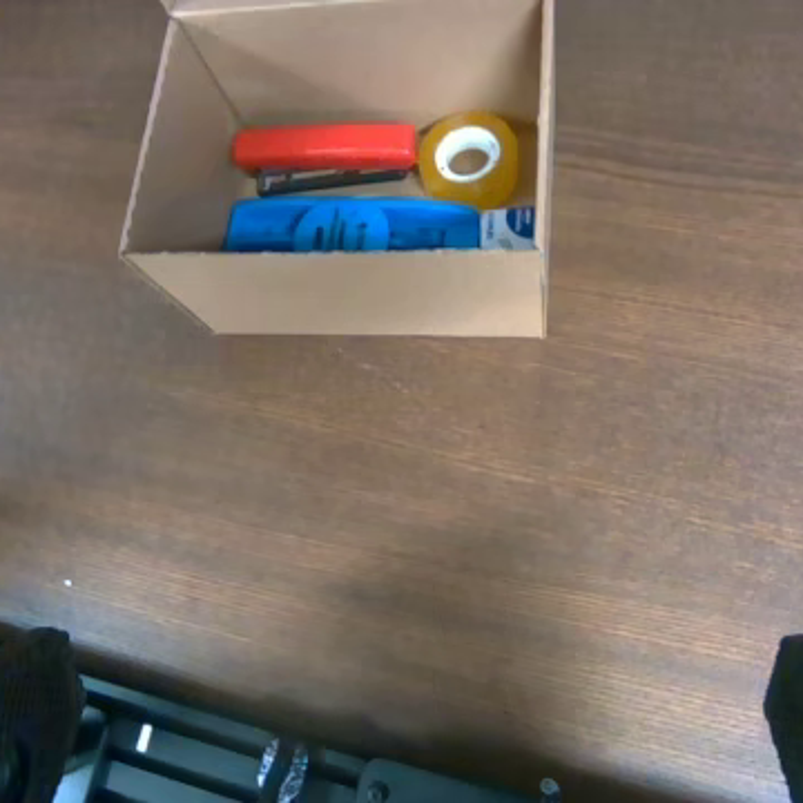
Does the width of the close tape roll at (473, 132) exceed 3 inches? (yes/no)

No.

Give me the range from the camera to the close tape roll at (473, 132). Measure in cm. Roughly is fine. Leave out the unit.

41

